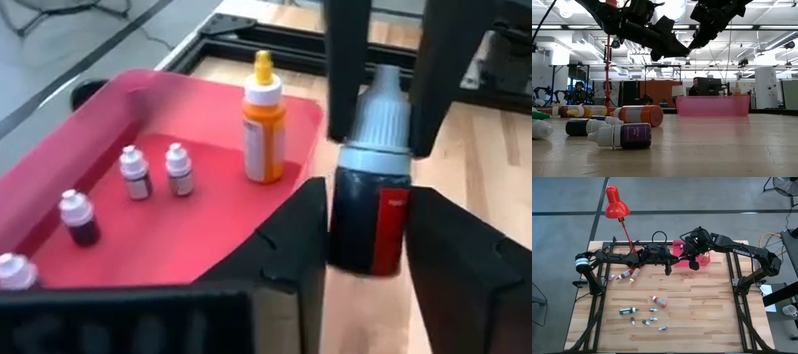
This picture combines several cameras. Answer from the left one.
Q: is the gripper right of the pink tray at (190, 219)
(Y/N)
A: Y.
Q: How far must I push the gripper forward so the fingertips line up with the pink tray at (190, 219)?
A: 19.9 centimeters.
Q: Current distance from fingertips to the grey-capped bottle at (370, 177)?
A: 1.4 centimeters.
